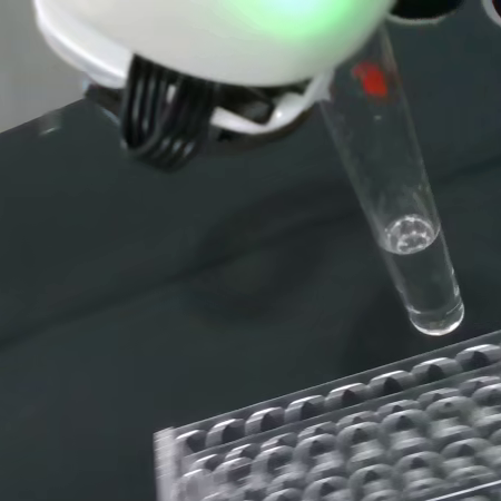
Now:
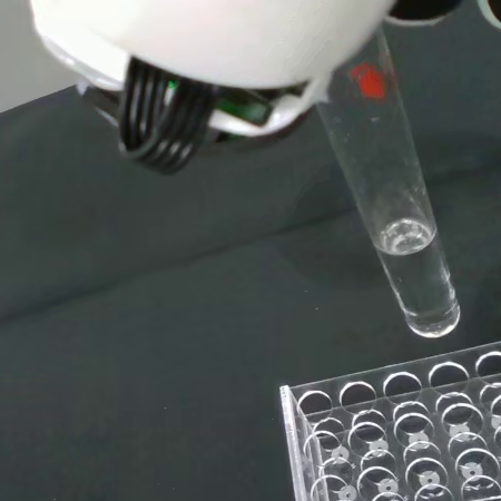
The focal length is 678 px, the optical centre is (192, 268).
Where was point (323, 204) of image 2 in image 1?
[217, 252]
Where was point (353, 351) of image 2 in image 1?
[238, 391]
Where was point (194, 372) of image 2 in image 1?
[94, 418]
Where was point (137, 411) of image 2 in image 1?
[39, 459]
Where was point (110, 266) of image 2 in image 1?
[20, 317]
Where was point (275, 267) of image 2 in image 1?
[172, 314]
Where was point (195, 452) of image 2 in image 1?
[91, 497]
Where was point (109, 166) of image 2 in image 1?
[24, 218]
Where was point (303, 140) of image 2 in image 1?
[202, 191]
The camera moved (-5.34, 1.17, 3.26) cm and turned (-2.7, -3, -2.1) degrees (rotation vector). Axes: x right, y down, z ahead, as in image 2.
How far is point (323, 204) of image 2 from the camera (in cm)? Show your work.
In image 1: (217, 252)
Lens distortion: small
Corrected for the turn = (217, 252) rotated by (2.7, 3, 2.1) degrees = (254, 221)
Shift in x = 254 − 323 = -69 px
Pixels from centre = 254 − 192 = 62 px
Depth = (focal length × move right − pixels from centre × move ahead) / shift = (678 × (-5.34) − 62 × 3.26) / (-69) = (-3620.52 − 202.12) / (-69) = -3822.64 / (-69) = 55.4 cm
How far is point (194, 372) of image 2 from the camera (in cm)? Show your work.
In image 1: (94, 418)
Lens distortion: small
Corrected for the turn = (94, 418) rotated by (2.7, 3, 2.1) degrees = (126, 381)
Shift in x = 126 − 194 = -68 px
Pixels from centre = 126 − 192 = -66 px
Depth = (focal length × move right − pixels from centre × move ahead) / shift = (678 × (-5.34) − (-66) × 3.26) / (-68) = (-3620.52 − (-215.16)) / (-68) = -3405.36 / (-68) = 50.1 cm
